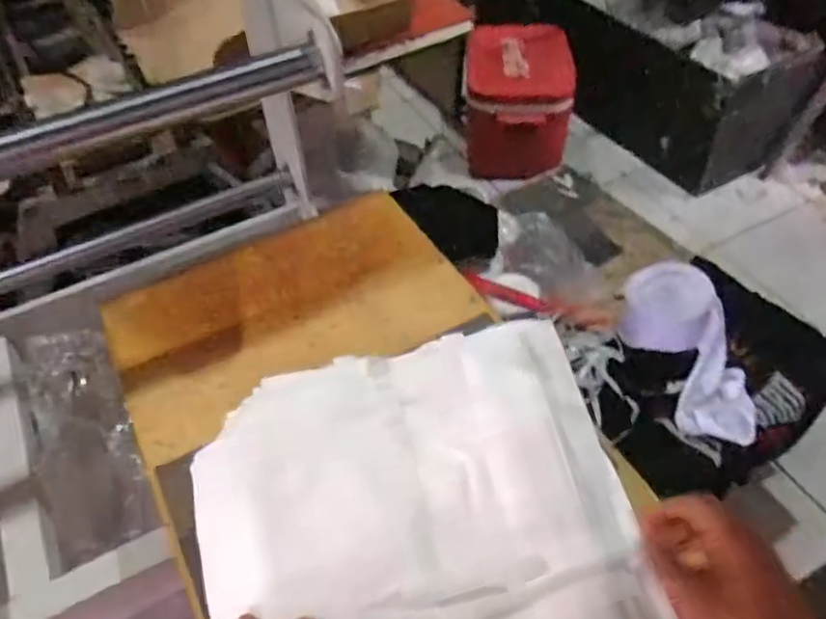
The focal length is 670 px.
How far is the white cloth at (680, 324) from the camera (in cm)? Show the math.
Opposite edges: (668, 260), (725, 441)
Real span ≈ 33.7 cm
Span in pixels = √((725 - 668)² + (441 - 260)²) = 190 px
Distance from the camera = focal length × real span / span in pixels = 670 × 33.7 / 190 = 118.8 cm
